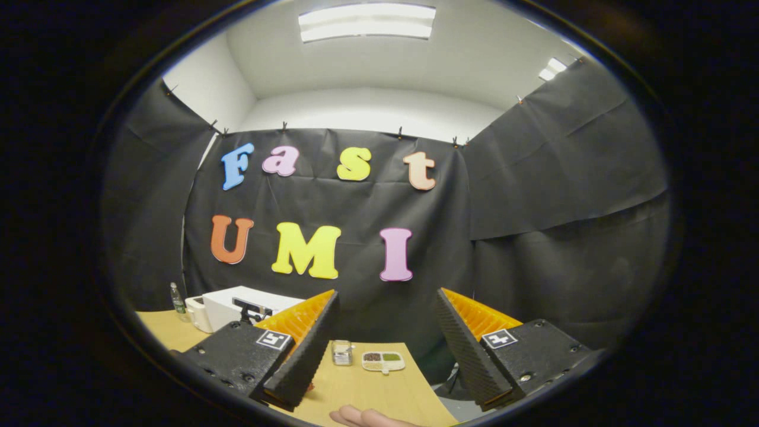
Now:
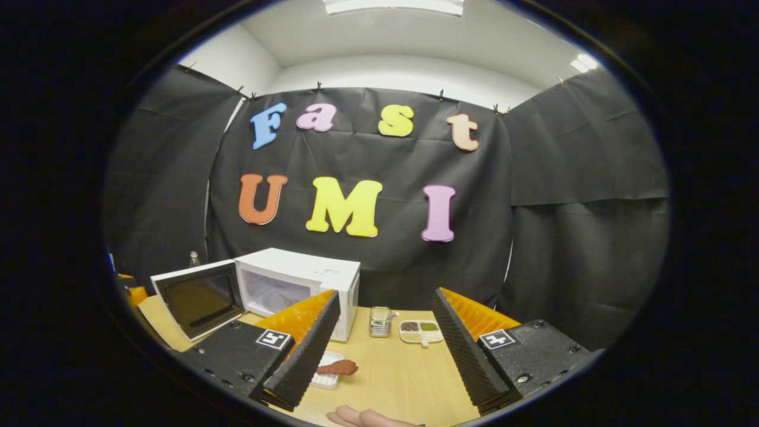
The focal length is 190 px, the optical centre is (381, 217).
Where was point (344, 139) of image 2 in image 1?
[305, 185]
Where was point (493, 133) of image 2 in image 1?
[451, 167]
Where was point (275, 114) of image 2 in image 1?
[243, 154]
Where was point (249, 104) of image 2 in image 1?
[221, 140]
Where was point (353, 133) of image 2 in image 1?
[313, 178]
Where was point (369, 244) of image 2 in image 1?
[330, 286]
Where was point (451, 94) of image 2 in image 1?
[410, 131]
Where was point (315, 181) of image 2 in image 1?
[279, 226]
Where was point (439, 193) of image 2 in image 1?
[395, 235]
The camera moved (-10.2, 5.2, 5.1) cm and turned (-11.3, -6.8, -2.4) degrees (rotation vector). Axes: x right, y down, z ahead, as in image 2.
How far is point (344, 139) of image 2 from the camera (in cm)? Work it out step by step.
In image 1: (305, 185)
Lens distortion: too large to triangulate
Depth ≈ 96.5 cm
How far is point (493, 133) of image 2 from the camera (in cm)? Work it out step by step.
In image 1: (451, 167)
Lens distortion: too large to triangulate
Depth ≈ 90.0 cm
